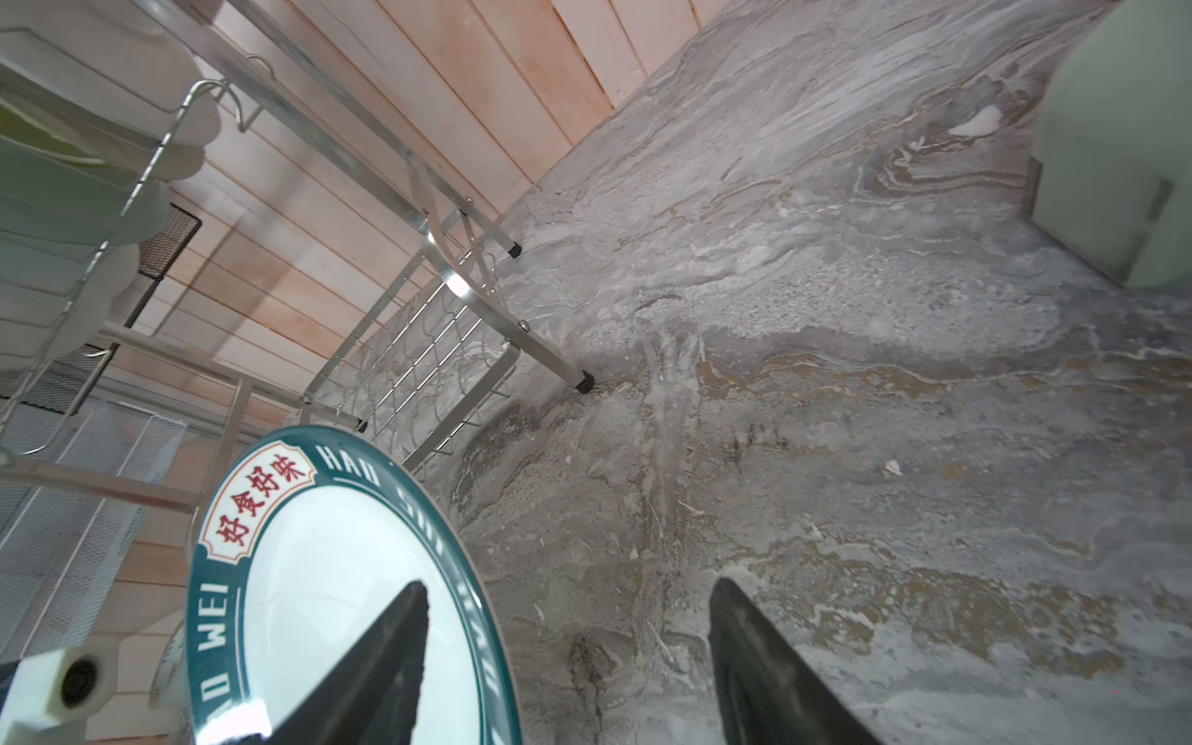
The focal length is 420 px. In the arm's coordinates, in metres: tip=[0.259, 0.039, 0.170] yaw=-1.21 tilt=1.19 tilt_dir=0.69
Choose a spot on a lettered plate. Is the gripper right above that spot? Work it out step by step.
Lettered plate: at (325, 529)
Spot straight below the gripper: (775, 636)
Offset right in the image ≈ -0.146 m
Offset up in the image ≈ 0.041 m
Image right, in the arm's axes = (cos(yaw), sin(yaw)) = (cos(-1.21), sin(-1.21)) = (0.353, -0.936)
Image up, in the arm's axes = (-sin(yaw), cos(yaw)) = (0.936, 0.353)
Move = offset right × image right + offset up × image up = -0.146 × (0.353, -0.936) + 0.041 × (0.936, 0.353) = (-0.013, 0.151) m
New position = tip + move = (0.259, 0.039) + (-0.013, 0.151) = (0.246, 0.190) m
Distance to move = √((-0.013)² + 0.151²) = 0.152 m
Lined up (within 0.02 m)? 0.152 ≥ 0.02, so no
